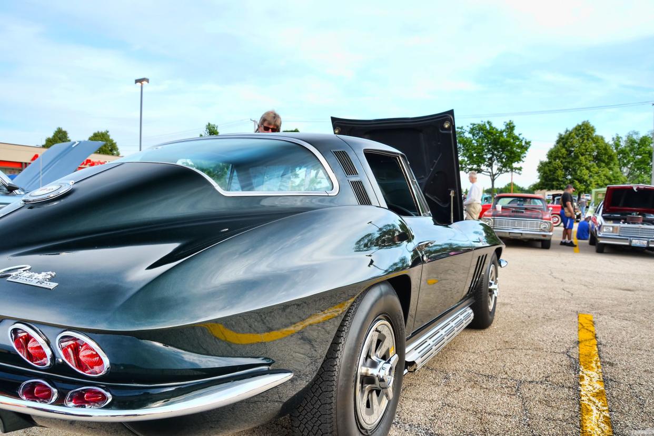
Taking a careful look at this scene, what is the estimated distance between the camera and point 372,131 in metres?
5.17

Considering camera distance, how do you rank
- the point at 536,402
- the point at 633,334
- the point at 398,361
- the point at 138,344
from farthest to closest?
the point at 633,334 → the point at 536,402 → the point at 398,361 → the point at 138,344

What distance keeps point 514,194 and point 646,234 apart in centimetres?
346

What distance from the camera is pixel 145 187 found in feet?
6.35

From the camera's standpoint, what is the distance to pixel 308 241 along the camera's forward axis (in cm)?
176

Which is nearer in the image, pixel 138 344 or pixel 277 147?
pixel 138 344

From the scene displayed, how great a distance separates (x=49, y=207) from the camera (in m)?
1.89

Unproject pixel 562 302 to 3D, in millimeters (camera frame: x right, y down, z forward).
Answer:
(2681, 964, 5543)

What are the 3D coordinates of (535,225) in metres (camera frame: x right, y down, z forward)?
(5.33, 0.18, 12.43)

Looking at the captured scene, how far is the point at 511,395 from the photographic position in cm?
285

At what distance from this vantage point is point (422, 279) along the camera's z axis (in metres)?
2.58

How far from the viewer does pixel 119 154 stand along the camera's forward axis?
244 feet

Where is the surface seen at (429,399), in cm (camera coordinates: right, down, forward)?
(59, 104, 278)

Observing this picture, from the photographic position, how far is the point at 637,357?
3.57 meters

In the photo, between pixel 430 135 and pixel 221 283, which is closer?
pixel 221 283

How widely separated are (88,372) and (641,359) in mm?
3686

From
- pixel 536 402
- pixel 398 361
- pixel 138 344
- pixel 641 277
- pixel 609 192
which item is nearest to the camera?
pixel 138 344

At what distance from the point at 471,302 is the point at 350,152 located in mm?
2111

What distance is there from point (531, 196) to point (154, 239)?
13.7 meters

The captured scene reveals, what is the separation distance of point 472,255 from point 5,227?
2.91 m

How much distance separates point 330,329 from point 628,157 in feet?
240

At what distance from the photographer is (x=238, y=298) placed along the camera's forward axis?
148 centimetres

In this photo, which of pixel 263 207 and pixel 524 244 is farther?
pixel 524 244
